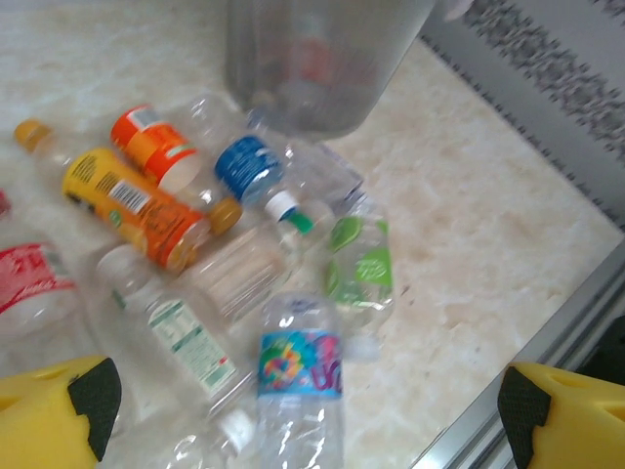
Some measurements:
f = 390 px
Tell me the coordinates of the bottle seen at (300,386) in the camera's frame of reference, where the axes are x right, y down, z forward, in m.
(-0.004, 0.110, 0.284)
What are the coordinates, in m, of the colourful label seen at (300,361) in a camera-centered frame with axes x right, y down, z forward?
(-0.004, 0.093, 0.291)
